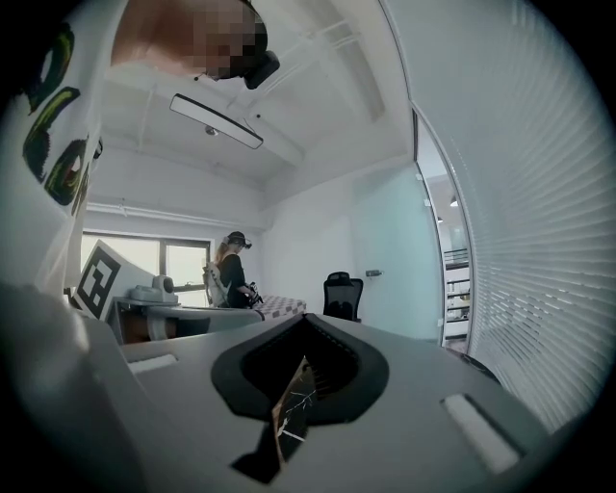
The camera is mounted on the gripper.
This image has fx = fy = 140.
Estimate the camera's range to pixel (x=348, y=269). Tell me briefly.
Depth: 2.00 m.
What is the depth value of the standing person near (x=233, y=272)? Tell me briefly.
Roughly 1.34 m.
Does the camera see pixel (x=422, y=172) from a shorter distance than pixel (x=222, y=236)?
yes
what depth is pixel (x=306, y=192) at
Answer in a sentence.
The depth is 2.59 m.
In terms of distance from the camera, by what margin does pixel (x=356, y=261) exceed pixel (x=212, y=269)? Tell me briefly.
0.64 m behind.
Tell me how far into the scene pixel (x=435, y=294) sits, measured from the camera. Tell me briefly.
Approximately 1.33 m.
